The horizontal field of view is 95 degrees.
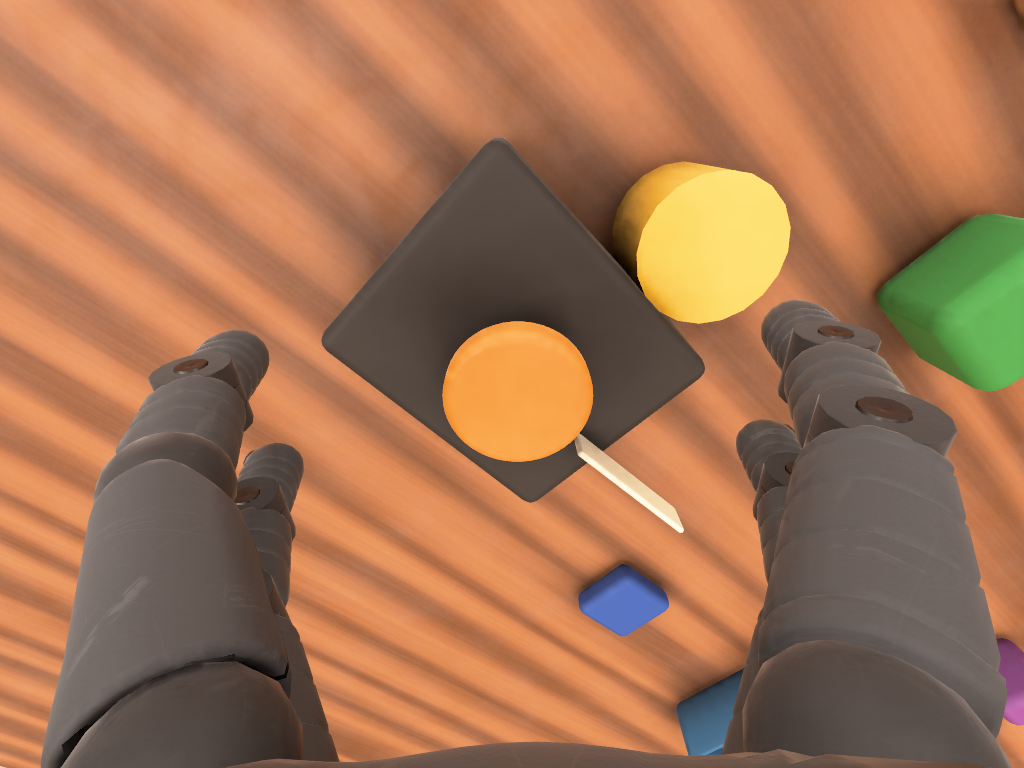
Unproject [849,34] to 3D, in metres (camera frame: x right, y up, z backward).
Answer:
(0.139, 0.144, -0.194)

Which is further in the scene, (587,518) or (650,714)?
(650,714)

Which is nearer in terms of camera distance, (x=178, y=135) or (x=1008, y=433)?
(x=178, y=135)

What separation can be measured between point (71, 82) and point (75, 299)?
0.341 ft

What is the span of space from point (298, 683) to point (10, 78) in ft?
0.92

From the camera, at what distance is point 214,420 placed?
8.7cm

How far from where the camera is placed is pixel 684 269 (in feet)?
0.62

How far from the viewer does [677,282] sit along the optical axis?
0.19m

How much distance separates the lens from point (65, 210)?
22.5 centimetres

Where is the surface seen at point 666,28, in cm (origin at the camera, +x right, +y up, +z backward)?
(6.3, 14.6, -19.3)

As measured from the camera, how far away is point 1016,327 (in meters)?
0.20

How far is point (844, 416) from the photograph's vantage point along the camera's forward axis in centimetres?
7.2

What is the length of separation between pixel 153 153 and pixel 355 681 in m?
0.42

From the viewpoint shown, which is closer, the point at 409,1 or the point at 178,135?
the point at 409,1

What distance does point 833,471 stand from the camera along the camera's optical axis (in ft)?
0.20

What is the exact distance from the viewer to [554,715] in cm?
43.9

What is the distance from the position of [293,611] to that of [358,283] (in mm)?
276

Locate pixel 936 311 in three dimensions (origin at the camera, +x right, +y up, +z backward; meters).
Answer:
(0.188, 0.032, -0.208)

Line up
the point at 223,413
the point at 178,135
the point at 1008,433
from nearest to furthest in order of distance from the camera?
1. the point at 223,413
2. the point at 178,135
3. the point at 1008,433

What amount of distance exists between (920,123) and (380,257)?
25.5 cm

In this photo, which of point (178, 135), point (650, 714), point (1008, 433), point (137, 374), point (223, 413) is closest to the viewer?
point (223, 413)

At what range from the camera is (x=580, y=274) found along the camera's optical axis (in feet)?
0.59

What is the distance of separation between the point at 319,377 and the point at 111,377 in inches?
4.66
